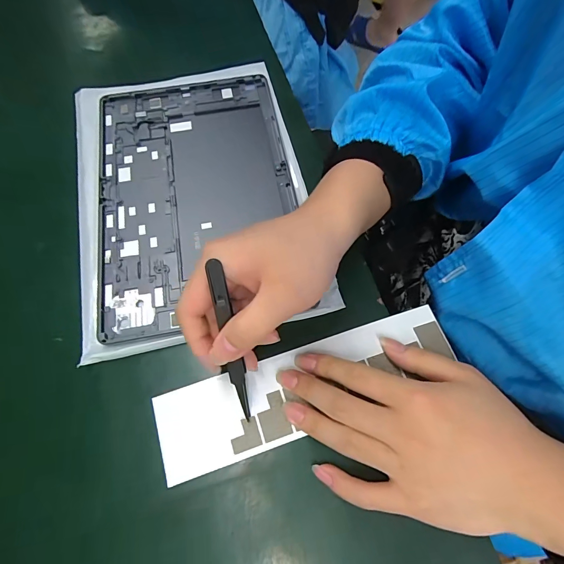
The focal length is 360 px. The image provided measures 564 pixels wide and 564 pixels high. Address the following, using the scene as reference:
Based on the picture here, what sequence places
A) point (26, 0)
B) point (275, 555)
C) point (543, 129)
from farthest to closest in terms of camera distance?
point (26, 0)
point (275, 555)
point (543, 129)

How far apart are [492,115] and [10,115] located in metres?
0.45

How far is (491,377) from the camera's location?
0.28m

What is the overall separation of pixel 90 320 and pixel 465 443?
269 mm

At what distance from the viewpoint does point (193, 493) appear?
0.752ft

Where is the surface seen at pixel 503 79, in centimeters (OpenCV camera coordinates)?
(14.5, -13.3, 23.6)

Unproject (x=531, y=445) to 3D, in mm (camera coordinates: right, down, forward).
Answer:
(142, 93, 204)

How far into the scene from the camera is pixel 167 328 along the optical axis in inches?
10.58

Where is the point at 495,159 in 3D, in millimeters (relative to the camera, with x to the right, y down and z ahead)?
(131, -75, 219)

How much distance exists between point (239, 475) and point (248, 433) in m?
0.03

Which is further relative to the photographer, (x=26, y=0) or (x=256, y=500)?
(x=26, y=0)

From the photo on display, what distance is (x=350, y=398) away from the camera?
0.749 feet

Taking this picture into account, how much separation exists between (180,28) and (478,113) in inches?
18.39

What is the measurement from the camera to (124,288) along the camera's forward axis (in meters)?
0.28

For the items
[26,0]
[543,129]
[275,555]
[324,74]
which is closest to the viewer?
[543,129]

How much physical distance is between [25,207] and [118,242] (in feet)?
0.35

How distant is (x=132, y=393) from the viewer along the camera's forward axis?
254mm

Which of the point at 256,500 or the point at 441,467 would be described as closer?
the point at 441,467

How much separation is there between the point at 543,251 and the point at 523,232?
0.02m

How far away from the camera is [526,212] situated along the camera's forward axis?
0.703 feet

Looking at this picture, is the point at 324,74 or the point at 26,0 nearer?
the point at 26,0

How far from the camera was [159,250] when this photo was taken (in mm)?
295

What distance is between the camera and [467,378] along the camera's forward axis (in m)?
0.23
